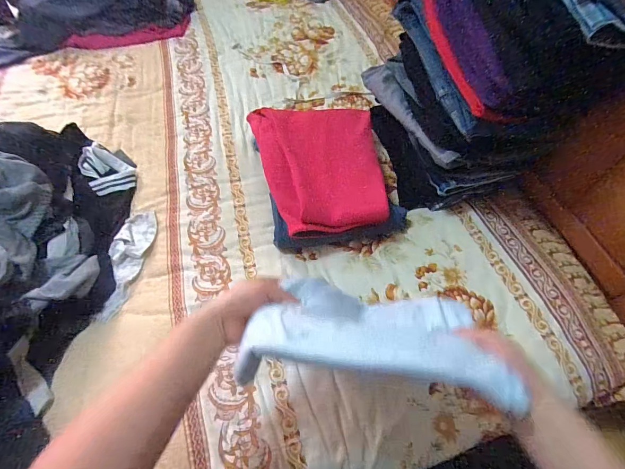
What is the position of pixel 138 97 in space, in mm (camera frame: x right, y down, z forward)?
(-493, -389, 953)

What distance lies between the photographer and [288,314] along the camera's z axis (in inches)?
13.64

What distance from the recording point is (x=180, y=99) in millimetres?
933

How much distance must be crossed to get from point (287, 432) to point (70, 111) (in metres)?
0.973

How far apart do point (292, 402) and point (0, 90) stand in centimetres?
118.7

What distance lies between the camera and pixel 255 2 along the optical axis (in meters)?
1.228

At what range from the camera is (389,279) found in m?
0.648

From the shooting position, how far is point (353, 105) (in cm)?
90.7

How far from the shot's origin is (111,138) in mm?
868

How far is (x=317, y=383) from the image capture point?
0.552m

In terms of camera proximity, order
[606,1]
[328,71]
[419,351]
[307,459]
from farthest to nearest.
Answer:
[328,71]
[307,459]
[606,1]
[419,351]

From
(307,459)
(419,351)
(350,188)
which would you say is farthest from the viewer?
(350,188)

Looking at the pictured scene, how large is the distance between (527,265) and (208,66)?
38.60 inches

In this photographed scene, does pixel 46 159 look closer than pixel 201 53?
Yes

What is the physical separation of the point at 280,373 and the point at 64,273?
432 mm

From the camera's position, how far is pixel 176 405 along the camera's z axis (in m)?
0.331

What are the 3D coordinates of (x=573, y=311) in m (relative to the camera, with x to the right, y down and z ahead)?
(0.456, 0.135, 0.587)

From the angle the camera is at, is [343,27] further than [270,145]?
Yes

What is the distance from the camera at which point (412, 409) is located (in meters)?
0.536

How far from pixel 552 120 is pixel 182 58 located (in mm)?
979

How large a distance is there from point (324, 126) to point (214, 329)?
0.527 m

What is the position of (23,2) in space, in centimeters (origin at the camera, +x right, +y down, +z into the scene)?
(-94.2, -75.6, 109.3)
